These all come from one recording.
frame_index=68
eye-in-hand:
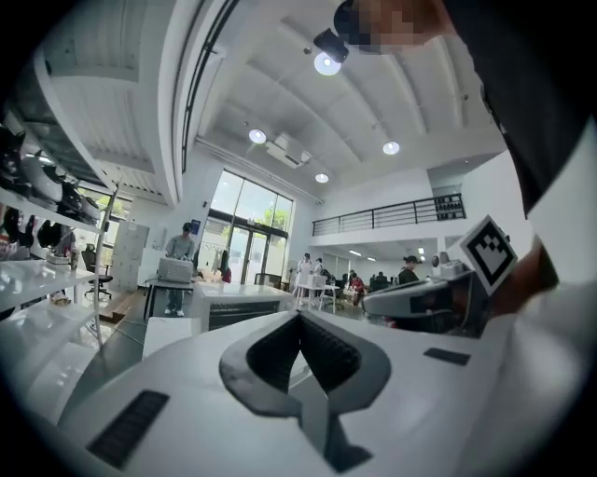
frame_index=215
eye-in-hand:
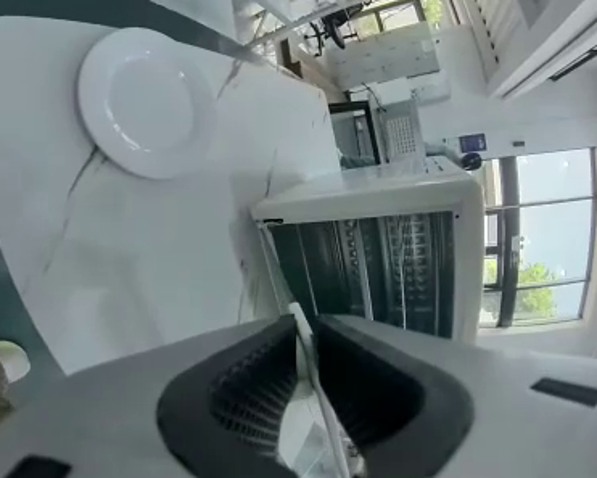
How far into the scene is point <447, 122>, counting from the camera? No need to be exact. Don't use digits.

Three hundred fifty-three centimetres.

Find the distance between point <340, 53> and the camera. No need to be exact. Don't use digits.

Three hundred sixty-one centimetres.

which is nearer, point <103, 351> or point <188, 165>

Point <103, 351>.

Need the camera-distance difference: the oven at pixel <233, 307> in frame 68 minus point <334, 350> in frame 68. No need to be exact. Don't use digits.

Forty-three centimetres.

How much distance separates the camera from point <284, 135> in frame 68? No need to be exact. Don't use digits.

Four hundred seventeen centimetres.

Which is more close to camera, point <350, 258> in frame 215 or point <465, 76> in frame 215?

Point <350, 258> in frame 215.

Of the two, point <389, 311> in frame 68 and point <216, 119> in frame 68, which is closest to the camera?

Point <389, 311> in frame 68.

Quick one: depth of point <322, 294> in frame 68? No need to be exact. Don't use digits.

Three hundred ninety-six centimetres.

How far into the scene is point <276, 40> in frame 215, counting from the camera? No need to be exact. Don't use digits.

Two hundred seventeen centimetres.

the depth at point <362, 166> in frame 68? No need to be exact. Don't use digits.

Five hundred sixty-nine centimetres.

